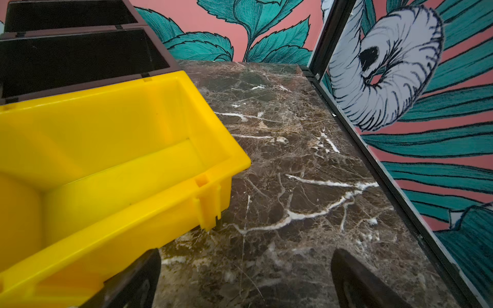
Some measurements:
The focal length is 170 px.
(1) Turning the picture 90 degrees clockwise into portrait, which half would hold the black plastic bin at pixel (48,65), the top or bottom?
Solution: top
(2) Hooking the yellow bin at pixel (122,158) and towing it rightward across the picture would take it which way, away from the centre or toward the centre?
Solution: toward the centre
